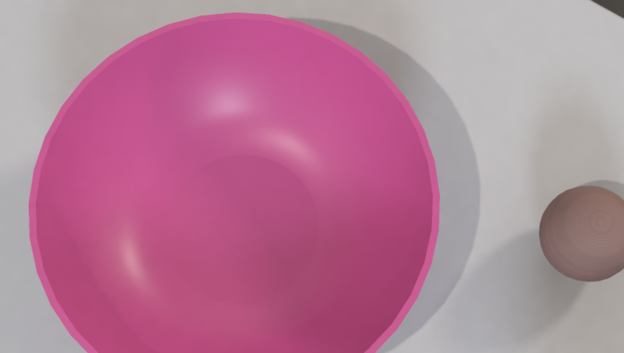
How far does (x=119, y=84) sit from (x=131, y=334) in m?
0.110

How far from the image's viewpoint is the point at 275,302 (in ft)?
1.518

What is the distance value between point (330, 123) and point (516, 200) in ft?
0.312

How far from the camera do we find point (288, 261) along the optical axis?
0.469 meters

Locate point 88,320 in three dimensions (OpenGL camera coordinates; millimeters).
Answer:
(-93, -60, -424)

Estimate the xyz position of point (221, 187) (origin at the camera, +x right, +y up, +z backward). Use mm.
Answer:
(-42, -5, -479)

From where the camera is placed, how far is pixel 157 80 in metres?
0.464

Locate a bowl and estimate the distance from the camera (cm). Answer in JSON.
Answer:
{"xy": [234, 195], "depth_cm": 47.8}

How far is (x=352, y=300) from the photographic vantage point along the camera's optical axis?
0.449 meters

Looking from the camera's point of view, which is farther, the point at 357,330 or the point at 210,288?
the point at 210,288

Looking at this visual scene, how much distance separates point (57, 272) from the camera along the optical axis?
426mm

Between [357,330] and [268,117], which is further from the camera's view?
[268,117]

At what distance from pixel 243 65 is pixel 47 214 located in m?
0.111

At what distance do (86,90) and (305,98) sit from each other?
0.099 meters

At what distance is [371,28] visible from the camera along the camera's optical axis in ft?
1.662

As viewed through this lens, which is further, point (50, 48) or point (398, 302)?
point (50, 48)

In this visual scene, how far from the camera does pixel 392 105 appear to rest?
0.444 m

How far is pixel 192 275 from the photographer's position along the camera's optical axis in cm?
46.7
